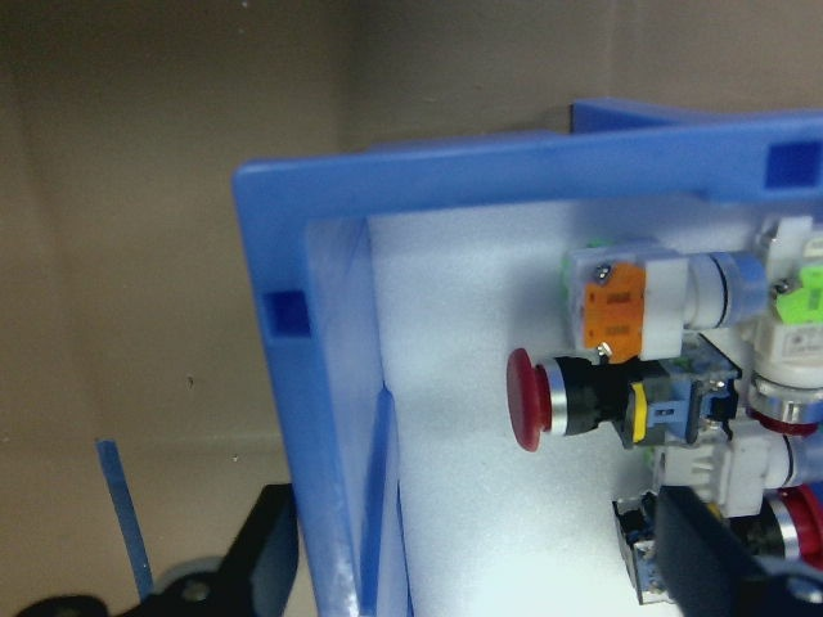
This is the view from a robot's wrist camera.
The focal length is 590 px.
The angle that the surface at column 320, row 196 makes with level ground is 1°.
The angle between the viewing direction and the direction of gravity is 20°.
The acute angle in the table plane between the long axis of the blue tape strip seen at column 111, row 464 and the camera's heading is 7°.
